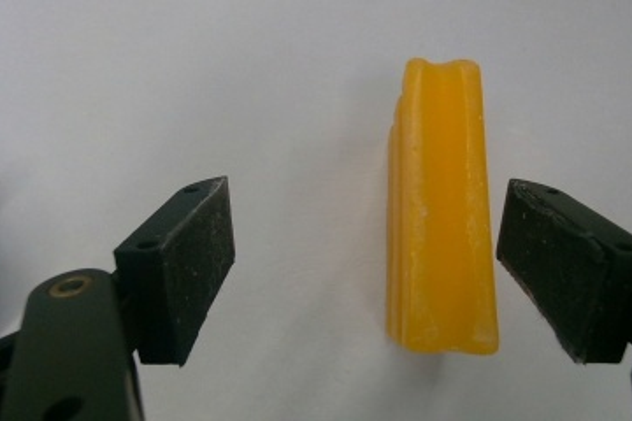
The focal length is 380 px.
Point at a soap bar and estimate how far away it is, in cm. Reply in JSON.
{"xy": [441, 313], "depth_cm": 12.0}
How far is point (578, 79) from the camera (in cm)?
21.6
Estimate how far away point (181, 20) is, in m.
0.23
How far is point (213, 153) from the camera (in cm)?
21.1
